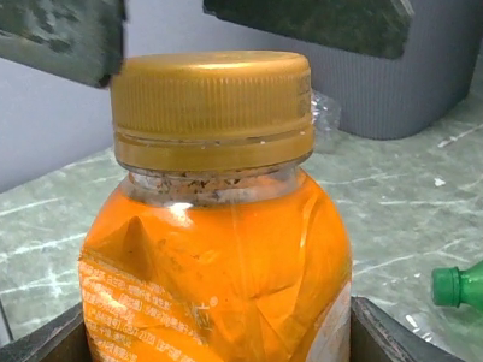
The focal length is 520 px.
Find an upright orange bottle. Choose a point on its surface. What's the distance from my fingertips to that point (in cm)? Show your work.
Where the fingertips would meet: at (232, 308), depth: about 14.9 cm
Upright orange bottle: at (213, 292), depth: about 9.4 cm
Forward = object depth - fingertip depth = 9.4 - 14.9 = -5.5 cm
Right of the fingertips: about -0.1 cm
Down from the fingertips: about -1.0 cm
Total distance = sqrt(forward^2 + right^2 + down^2) = sqrt((-5.5)^2 + (-0.1)^2 + (-1.0)^2) = 5.6 cm
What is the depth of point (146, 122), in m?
0.092
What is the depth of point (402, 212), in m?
0.515
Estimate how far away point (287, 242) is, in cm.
9.9
